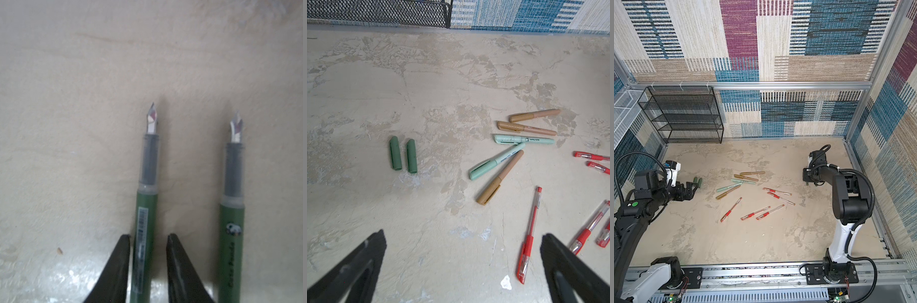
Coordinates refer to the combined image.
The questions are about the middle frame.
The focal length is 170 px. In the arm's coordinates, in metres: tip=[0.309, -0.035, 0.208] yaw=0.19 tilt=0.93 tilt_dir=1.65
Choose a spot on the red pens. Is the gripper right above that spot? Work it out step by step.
Red pens: pixel (531, 225)
Where the gripper would land: (442, 239)
Offset right in the picture ≈ 0.155 m
Offset up in the picture ≈ 0.019 m
Picture right, in the arm's axes = (cos(yaw), sin(yaw)) = (cos(0.19), sin(0.19)) = (0.982, 0.189)
Picture up, in the arm's axes = (-sin(yaw), cos(yaw)) = (-0.189, 0.982)
Move = offset right × picture right + offset up × picture up = 0.155 × (0.982, 0.189) + 0.019 × (-0.189, 0.982) = (0.149, 0.048) m
Goal = tip + move = (0.309, -0.035) + (0.149, 0.048) = (0.458, 0.013) m
Distance to move = √(0.149² + 0.048²) = 0.157 m
Lined up (within 0.02 m)? 0.157 ≥ 0.02, so no
